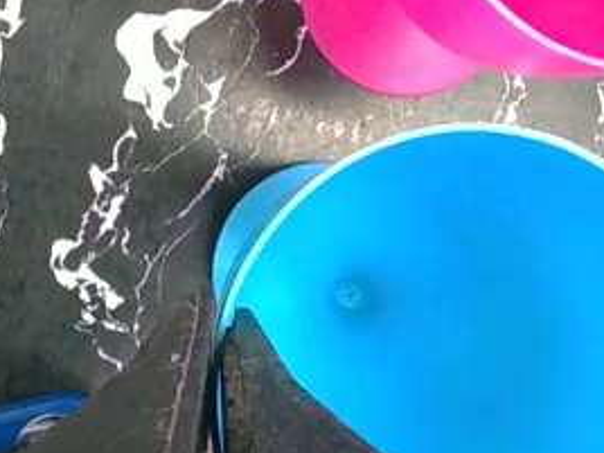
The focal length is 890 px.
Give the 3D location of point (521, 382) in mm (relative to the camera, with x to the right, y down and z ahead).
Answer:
(44, 31, 182)

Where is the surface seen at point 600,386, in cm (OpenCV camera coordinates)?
(5.4, 2.9, 16.5)

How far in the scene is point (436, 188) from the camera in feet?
0.575

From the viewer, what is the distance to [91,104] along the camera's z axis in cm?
30.0

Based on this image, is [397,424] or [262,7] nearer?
[397,424]

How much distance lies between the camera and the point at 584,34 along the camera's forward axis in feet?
0.659

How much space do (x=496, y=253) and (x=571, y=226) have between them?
0.025 m

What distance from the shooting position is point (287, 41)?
0.308 metres

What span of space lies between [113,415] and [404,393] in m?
0.117

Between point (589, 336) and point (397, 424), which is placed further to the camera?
point (397, 424)

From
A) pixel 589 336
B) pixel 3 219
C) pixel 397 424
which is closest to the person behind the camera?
pixel 589 336

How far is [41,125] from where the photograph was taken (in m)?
0.299

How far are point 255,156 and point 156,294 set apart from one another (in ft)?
0.196

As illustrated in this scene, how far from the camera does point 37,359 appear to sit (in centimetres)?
30.6

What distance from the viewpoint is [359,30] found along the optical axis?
0.301m

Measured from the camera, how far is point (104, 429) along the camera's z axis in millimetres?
92

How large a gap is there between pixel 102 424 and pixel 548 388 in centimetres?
10.9

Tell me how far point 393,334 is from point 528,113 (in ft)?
0.463

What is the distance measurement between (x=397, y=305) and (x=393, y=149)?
0.237ft

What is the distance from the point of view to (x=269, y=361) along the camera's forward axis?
0.119 meters

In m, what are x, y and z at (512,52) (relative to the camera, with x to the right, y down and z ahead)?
(0.038, -0.032, 0.165)

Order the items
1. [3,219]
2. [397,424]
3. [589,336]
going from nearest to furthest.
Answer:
[589,336] < [397,424] < [3,219]
